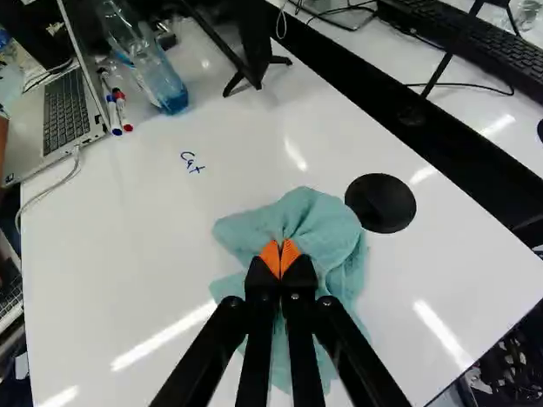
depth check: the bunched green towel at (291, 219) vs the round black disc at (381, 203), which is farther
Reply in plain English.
Of the two, the bunched green towel at (291, 219) and the round black disc at (381, 203), the farther is the round black disc.
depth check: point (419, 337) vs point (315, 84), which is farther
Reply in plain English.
Of the two, point (419, 337) and point (315, 84), the farther is point (315, 84).
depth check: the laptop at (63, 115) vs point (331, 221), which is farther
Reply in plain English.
Of the two, the laptop at (63, 115) and point (331, 221), the farther is the laptop at (63, 115).
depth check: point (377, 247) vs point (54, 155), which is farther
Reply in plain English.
Of the two, point (377, 247) and point (54, 155), the farther is point (54, 155).
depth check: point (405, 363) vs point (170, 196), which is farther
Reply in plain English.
Of the two, point (405, 363) and point (170, 196), the farther is point (170, 196).
